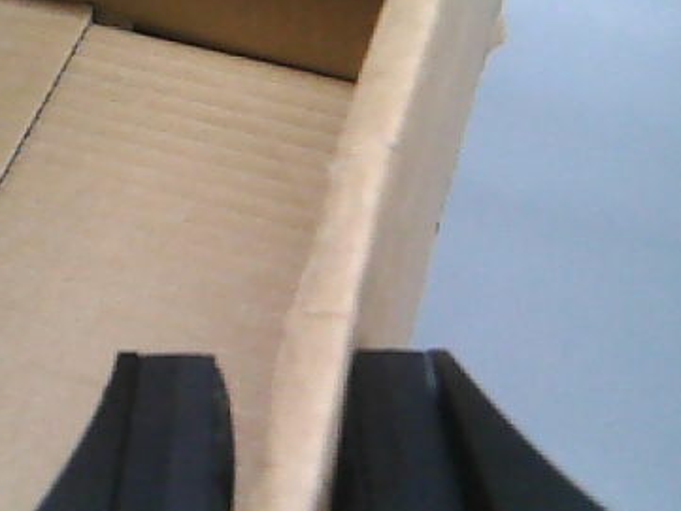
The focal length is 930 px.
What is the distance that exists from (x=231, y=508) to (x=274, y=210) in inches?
8.88

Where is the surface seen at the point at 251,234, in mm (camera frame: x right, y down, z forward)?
(-30, -7, 312)

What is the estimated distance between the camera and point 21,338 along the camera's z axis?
0.979ft

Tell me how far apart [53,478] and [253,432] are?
0.060m

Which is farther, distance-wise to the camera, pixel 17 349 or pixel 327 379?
pixel 17 349

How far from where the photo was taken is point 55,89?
339 millimetres

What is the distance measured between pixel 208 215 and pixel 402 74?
0.708 ft

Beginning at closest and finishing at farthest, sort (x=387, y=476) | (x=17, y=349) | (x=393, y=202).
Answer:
(x=387, y=476)
(x=393, y=202)
(x=17, y=349)

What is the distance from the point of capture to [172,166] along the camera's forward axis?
12.75 inches

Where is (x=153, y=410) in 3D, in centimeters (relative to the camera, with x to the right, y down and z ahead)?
(-1.9, 1.6, 9.6)

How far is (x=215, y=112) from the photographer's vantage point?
33.3cm

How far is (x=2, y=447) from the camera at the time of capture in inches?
11.12

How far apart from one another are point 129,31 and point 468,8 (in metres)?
0.232

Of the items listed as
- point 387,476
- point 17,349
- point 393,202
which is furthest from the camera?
point 17,349

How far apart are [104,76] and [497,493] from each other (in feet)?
0.953

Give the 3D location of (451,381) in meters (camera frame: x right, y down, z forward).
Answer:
(0.012, 0.013, 0.102)

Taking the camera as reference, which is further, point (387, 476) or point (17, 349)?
point (17, 349)

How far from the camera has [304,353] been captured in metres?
0.095

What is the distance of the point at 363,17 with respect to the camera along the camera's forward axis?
0.303m

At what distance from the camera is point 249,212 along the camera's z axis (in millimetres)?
316

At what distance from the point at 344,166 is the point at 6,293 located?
0.232 metres

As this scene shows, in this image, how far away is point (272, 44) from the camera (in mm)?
330

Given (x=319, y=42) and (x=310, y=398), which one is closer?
(x=310, y=398)
